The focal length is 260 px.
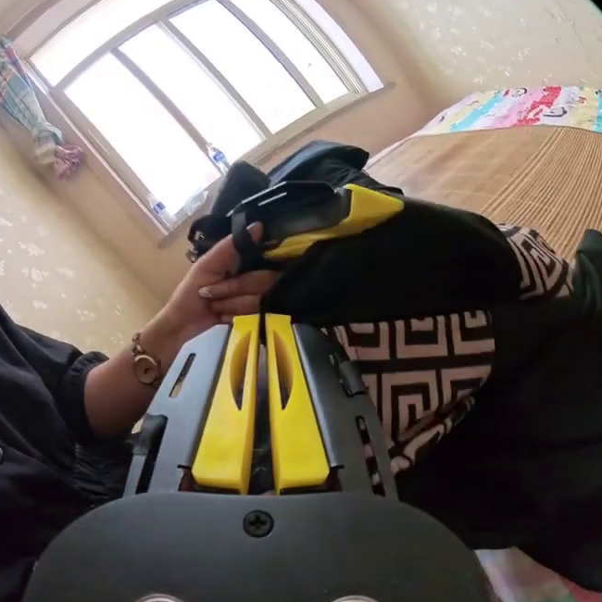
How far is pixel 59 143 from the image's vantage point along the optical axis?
41.33 inches

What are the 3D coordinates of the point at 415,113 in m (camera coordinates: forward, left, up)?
(1.707, -0.963, 1.487)

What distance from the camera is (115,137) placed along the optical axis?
4.551 ft

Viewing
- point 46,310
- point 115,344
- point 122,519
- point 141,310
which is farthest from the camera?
point 141,310

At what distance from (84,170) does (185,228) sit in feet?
2.843

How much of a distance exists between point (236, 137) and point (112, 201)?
1008 millimetres

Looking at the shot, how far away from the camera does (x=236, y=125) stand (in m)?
1.667

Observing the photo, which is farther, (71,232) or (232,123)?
(232,123)

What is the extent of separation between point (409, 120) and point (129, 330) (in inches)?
97.46

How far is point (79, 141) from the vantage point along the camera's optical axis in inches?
46.21

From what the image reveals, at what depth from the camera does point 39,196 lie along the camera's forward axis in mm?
983

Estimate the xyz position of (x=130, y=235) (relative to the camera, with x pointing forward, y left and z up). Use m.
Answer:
(1.528, 1.167, 0.483)

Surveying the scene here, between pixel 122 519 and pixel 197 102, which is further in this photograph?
pixel 197 102

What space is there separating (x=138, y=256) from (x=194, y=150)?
87.8cm

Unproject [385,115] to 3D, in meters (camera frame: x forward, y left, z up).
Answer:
(1.703, -0.700, 1.422)

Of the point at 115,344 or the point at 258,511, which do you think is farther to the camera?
the point at 115,344

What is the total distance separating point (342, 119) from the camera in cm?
168.4

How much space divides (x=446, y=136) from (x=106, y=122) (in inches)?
85.59

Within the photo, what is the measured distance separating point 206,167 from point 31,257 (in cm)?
133.1

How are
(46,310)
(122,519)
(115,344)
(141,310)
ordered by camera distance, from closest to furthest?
(122,519) < (46,310) < (115,344) < (141,310)

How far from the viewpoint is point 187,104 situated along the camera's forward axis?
149.6 cm

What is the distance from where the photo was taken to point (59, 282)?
0.877 meters

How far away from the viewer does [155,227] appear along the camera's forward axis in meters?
1.582
